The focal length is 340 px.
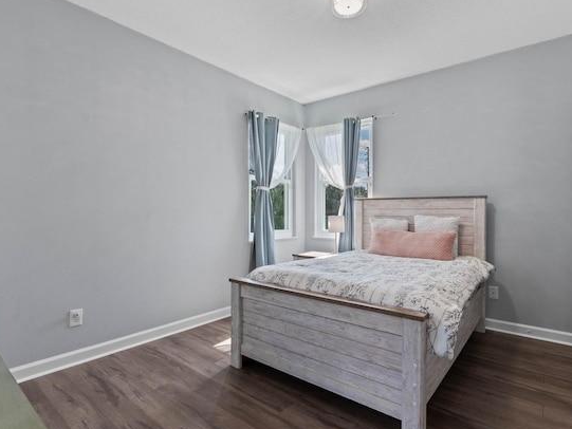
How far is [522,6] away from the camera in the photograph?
2.41 metres

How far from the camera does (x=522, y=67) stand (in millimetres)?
3003

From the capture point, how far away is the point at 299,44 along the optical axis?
305 centimetres

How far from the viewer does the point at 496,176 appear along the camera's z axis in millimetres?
3146

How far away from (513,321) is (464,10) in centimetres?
271

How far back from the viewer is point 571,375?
2.24 metres

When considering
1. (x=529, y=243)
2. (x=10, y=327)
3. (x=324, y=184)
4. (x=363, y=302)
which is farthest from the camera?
(x=324, y=184)

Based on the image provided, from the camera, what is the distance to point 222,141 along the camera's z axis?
364 centimetres

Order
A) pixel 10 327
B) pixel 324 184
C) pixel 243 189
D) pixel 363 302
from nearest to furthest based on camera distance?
1. pixel 363 302
2. pixel 10 327
3. pixel 243 189
4. pixel 324 184

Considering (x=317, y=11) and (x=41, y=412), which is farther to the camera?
(x=317, y=11)

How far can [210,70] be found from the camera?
3.51 m

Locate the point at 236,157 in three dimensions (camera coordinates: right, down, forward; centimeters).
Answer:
(-55, -63, 379)

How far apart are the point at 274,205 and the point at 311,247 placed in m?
0.81

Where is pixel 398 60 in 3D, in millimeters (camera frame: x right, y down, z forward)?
(1127, -1544, 3316)

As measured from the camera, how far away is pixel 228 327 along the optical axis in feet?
10.9

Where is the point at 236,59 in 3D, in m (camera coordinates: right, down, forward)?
(-0.49, -1.55, 3.37)

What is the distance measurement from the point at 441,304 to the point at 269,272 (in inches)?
46.0

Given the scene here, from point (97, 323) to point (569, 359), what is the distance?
364 cm

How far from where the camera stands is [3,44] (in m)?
2.26

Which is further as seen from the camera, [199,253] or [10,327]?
[199,253]

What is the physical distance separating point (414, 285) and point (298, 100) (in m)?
3.40

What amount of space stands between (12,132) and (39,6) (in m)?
0.92

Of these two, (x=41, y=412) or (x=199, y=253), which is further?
(x=199, y=253)
